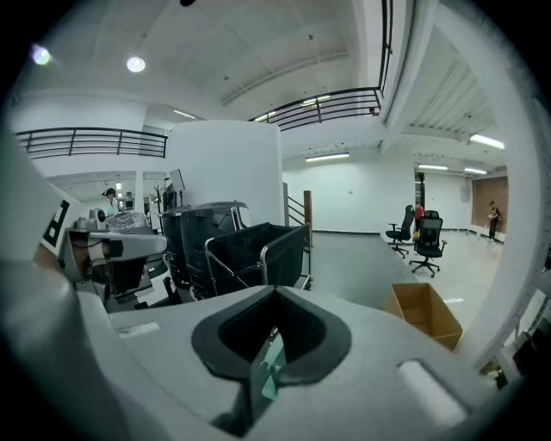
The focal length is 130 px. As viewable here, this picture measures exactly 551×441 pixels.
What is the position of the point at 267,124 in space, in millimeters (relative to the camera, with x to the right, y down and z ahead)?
(-126, -1265, 1459)

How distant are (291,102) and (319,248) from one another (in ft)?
20.591

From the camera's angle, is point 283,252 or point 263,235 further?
point 263,235

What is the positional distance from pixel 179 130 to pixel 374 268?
201.08 inches

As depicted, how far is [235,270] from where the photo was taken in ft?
2.514

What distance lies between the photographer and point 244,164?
1644 millimetres

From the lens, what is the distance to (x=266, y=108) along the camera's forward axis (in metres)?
5.242

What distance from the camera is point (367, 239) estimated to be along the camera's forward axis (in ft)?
10.302

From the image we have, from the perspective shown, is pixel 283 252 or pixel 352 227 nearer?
pixel 283 252

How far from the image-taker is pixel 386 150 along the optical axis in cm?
279.3

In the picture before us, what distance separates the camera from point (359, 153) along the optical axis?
10.543ft

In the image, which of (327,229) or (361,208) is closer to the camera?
(361,208)

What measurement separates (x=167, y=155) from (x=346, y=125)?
4.976m

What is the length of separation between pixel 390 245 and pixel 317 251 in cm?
205.1

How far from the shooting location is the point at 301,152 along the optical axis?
3.767 meters

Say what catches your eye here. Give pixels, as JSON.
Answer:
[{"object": "green dustpan", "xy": [271, 369]}]

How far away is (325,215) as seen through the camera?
403.1cm

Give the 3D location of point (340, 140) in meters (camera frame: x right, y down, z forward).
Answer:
(1.410, -1.809, 2.465)
